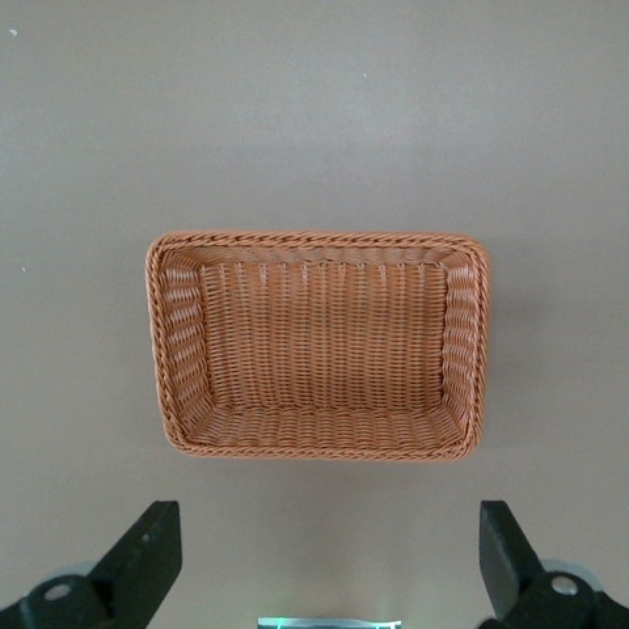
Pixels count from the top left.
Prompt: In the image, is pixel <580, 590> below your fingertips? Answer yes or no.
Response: Yes

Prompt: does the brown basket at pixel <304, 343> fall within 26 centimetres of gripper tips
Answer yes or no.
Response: No

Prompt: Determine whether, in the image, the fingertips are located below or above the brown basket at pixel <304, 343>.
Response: Below

